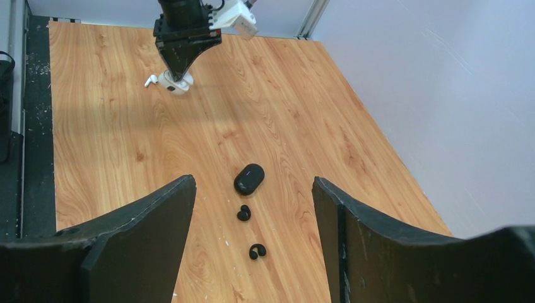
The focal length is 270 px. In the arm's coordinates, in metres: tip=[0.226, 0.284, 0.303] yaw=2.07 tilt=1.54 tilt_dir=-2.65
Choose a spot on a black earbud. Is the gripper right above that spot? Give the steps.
Black earbud: at (258, 246)
Going straight down, the gripper lands at: (184, 287)
Error right in the picture ≈ 0.103 m
Error up in the picture ≈ 0.065 m
Picture right, in the arm's axes = (cos(yaw), sin(yaw)) = (cos(2.07), sin(2.07)) = (-0.479, 0.878)
Picture up, in the arm's axes = (-sin(yaw), cos(yaw)) = (-0.878, -0.479)
Move = error right · picture right + error up · picture up = 0.103 · (-0.479, 0.878) + 0.065 · (-0.878, -0.479) = (-0.106, 0.059) m
Goal = tip + move = (0.226, 0.284) + (-0.106, 0.059) = (0.120, 0.343) m
Length of the move = √((-0.106)² + 0.059²) = 0.121 m
Lined up (within 0.02 m)? 0.121 ≥ 0.02, so no
